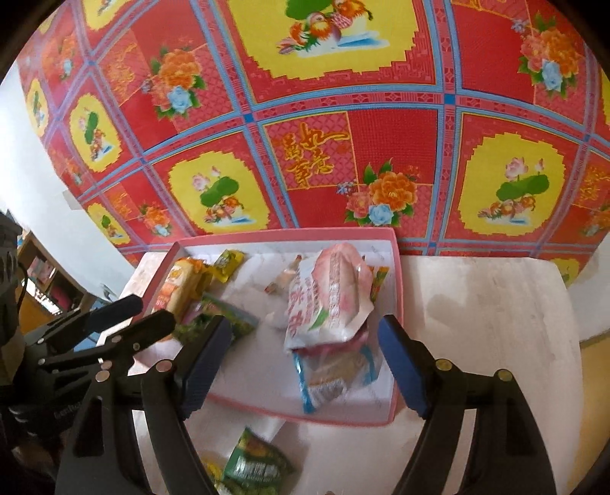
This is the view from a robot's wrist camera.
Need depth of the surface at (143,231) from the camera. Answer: 0.313 meters
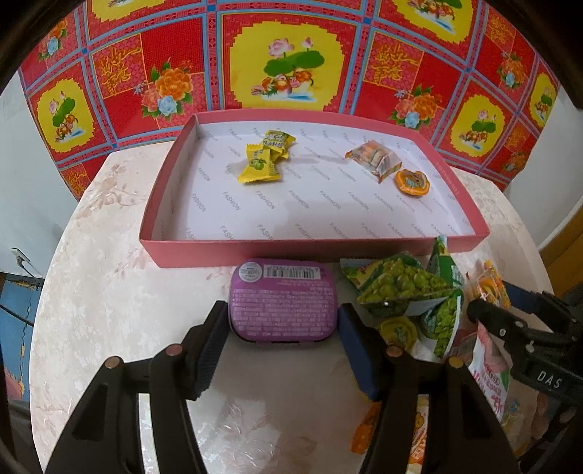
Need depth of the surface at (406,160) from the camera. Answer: 0.234 meters
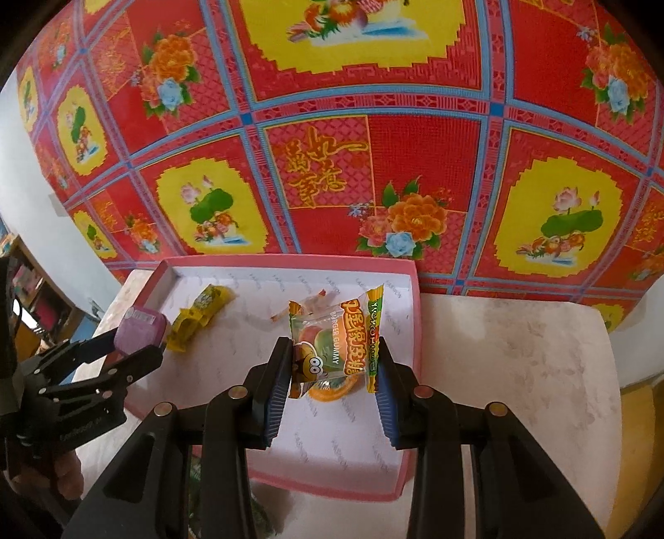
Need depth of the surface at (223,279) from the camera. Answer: 0.260 meters
